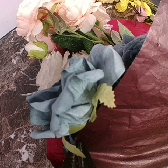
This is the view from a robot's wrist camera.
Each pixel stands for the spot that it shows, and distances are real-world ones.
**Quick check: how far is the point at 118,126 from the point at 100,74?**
0.055 meters

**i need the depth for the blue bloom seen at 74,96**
0.076 meters

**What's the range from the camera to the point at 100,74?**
0.077 meters

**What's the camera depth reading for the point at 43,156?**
0.140 meters

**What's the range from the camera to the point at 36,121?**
0.088 meters

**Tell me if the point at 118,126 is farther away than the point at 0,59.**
no

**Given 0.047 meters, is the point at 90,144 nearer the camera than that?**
no

